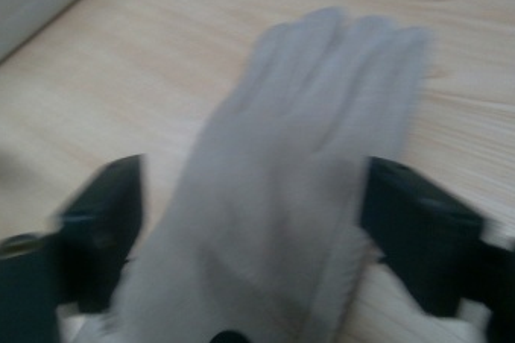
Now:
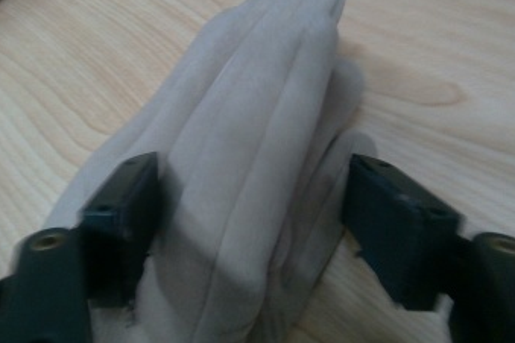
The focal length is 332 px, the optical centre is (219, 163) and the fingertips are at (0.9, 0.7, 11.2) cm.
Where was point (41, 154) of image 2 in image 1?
[133, 141]
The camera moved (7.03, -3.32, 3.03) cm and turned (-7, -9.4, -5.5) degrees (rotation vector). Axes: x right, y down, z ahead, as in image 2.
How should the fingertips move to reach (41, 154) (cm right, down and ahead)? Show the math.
In image 1: (133, 141)
Lens distortion: small
With the camera's turn undone = (133, 141) rotated by (7, 9.4, 5.5) degrees = (193, 95)
Parallax in x = 193 − 41 = 152 px
Pixels from centre = 193 − 219 = -26 px
Depth = (focal length × move right − pixels from centre × move ahead) ÷ parallax = (332 × 7.03 − (-26) × 3.03) ÷ 152 = (2333.96 − (-78.78)) ÷ 152 = 2412.74 ÷ 152 = 15.9 cm
Right of the camera = (x − centre x) × depth ÷ focal length = (41 − 219) × 15.9 ÷ 332 = -8.5 cm
Down from the camera = (y − centre y) × depth ÷ focal length = (154 − 163) × 15.9 ÷ 332 = -0.4 cm
From the fingertips = (right, down, depth) − fingertips = (-8.5, -0.4, 15.9) − (0.9, 0.7, 11.2) = (-9.4, -1.1, 4.7) cm
If I closed now, would that point be between the fingertips? no
